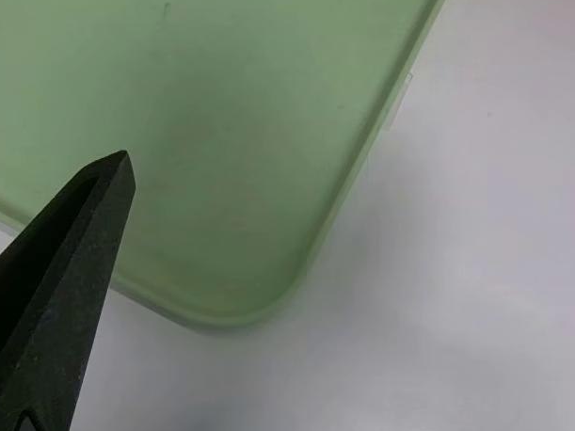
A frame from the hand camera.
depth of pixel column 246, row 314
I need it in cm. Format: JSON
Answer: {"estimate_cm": 23.8}
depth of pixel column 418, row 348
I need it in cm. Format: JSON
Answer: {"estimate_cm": 23.9}
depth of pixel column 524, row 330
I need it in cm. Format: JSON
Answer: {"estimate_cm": 24.3}
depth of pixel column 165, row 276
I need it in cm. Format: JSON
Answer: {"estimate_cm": 24.1}
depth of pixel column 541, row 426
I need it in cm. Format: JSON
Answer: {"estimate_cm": 23.4}
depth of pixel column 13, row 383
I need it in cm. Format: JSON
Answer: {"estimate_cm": 7.2}
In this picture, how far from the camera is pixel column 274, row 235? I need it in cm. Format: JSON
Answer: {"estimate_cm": 24.6}
